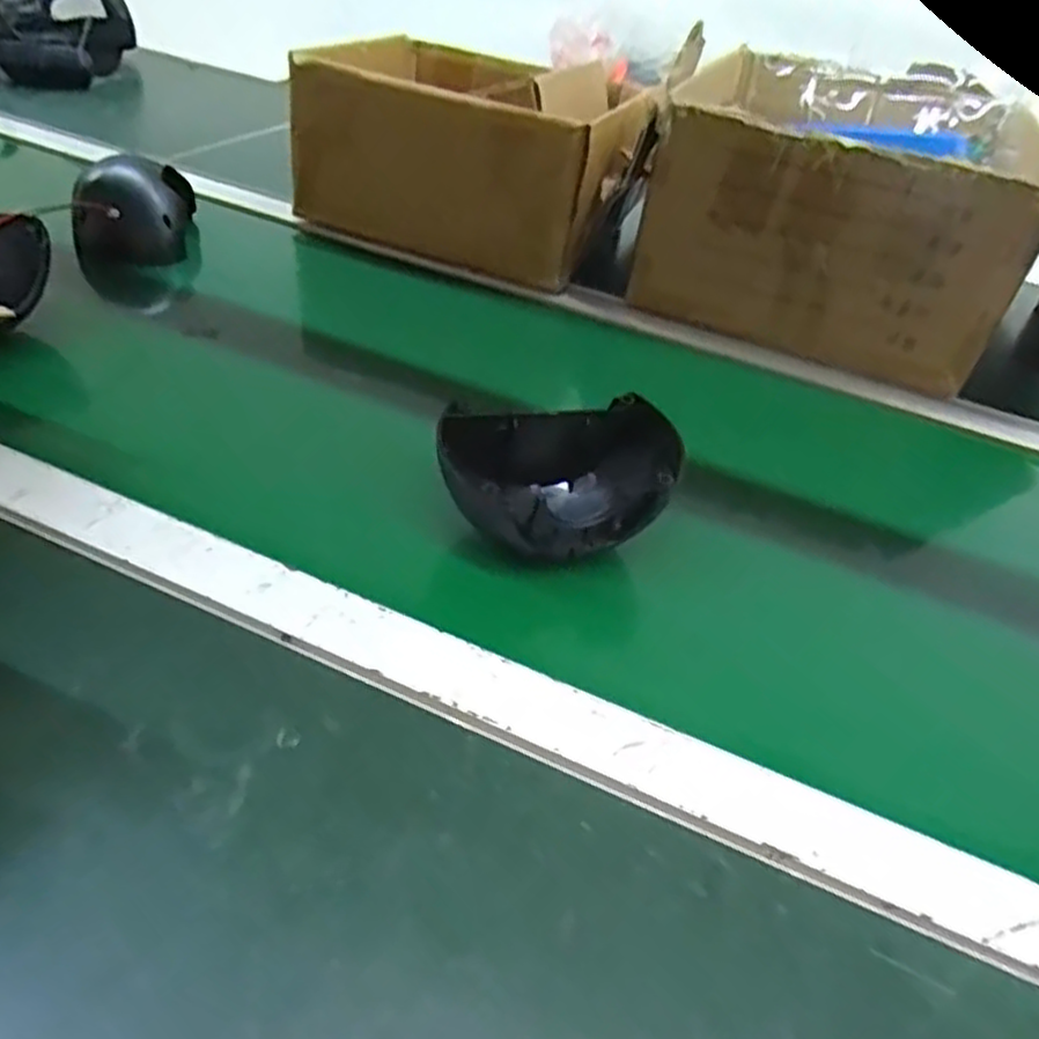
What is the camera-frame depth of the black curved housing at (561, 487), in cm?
47.6
